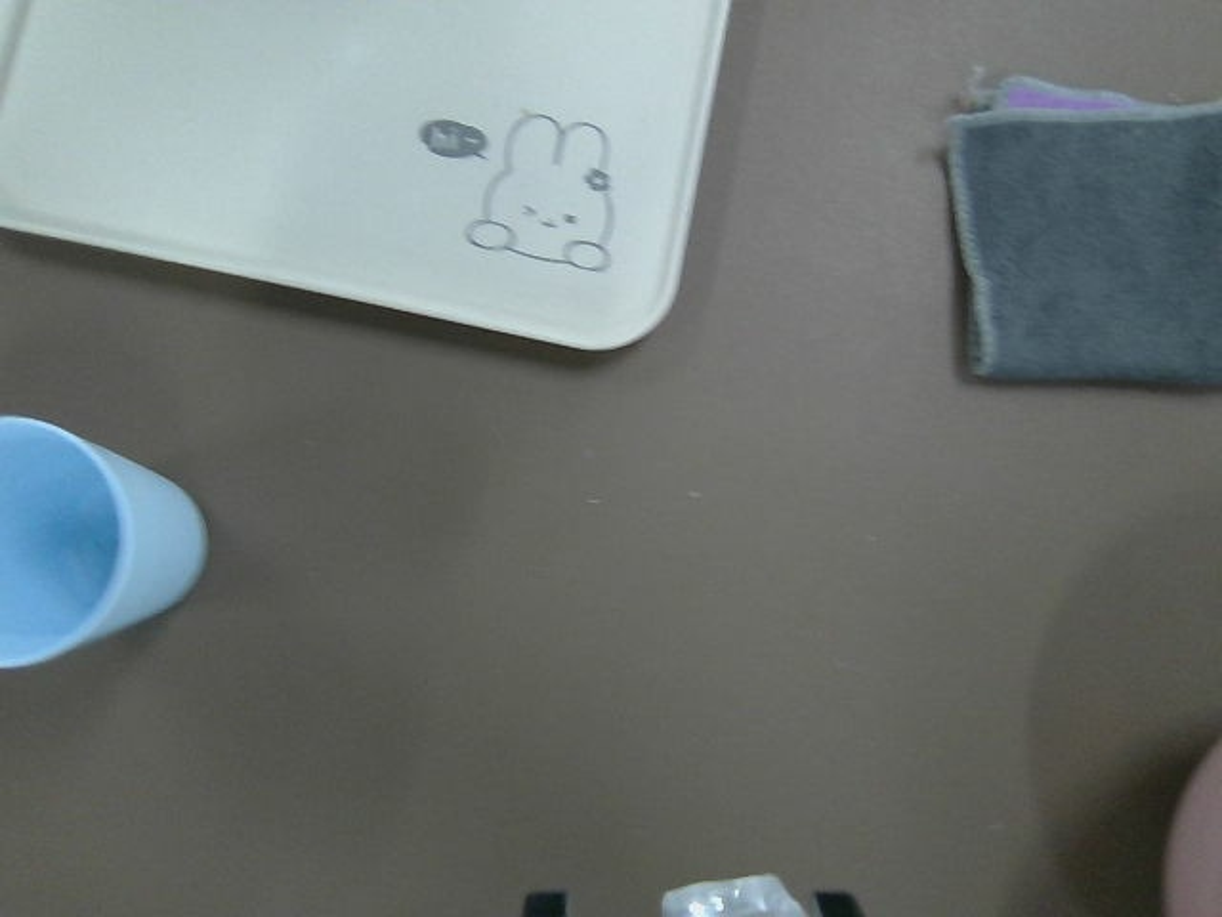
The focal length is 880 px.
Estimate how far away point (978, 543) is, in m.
0.364
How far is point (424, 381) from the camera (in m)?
0.363
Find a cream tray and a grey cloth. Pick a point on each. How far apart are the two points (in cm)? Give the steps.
Cream tray: at (342, 132), depth: about 37.3 cm
Grey cloth: at (1096, 239), depth: about 37.2 cm
Offset in the image plane: about 32.1 cm
Depth offset = 37.3 - 37.2 = 0.1 cm
Straight-line distance = sqrt(offset in the image plane^2 + depth offset^2) = sqrt(32.1^2 + 0.1^2) = 32.1 cm
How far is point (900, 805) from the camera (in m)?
0.350
